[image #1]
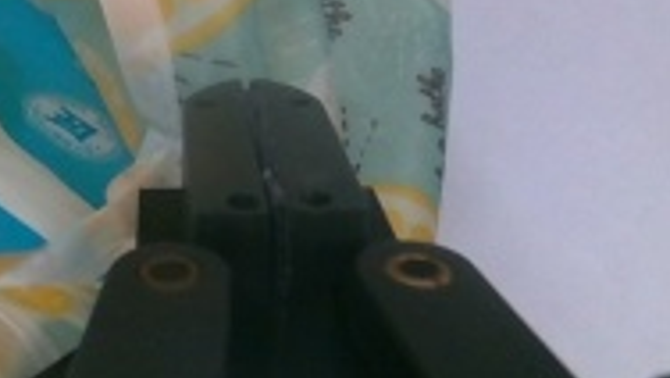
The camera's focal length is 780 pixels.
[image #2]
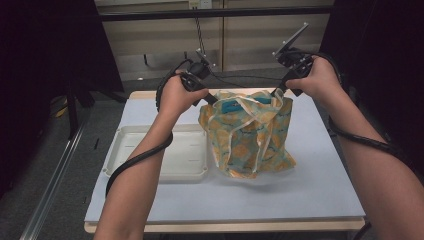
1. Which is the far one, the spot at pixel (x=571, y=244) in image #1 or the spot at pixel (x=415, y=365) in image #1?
The spot at pixel (x=571, y=244) in image #1.
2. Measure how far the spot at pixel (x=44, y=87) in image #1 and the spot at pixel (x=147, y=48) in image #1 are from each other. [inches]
Approx. 0.9 inches.
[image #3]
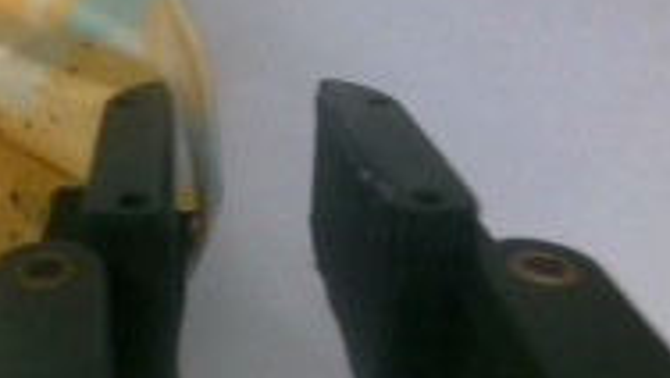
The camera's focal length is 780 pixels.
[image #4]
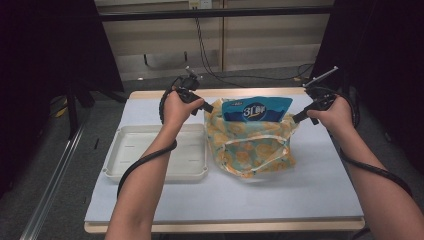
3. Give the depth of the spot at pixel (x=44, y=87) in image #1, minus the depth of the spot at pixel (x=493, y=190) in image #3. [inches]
-3.9 inches.
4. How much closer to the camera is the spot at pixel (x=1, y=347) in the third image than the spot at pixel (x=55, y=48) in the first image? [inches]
3.5 inches.
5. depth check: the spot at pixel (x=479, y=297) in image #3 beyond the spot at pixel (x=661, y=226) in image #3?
Nope.
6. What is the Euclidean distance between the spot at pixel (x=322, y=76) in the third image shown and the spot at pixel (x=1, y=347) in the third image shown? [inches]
Approx. 7.2 inches.
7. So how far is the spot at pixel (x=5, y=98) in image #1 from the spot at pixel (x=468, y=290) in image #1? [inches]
Approx. 3.5 inches.
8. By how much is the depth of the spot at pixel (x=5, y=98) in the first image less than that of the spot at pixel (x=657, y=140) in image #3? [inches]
4.3 inches.
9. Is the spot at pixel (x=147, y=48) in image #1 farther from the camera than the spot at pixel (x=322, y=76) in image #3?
Nope.
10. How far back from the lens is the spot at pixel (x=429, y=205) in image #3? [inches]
Approx. 3.2 inches.
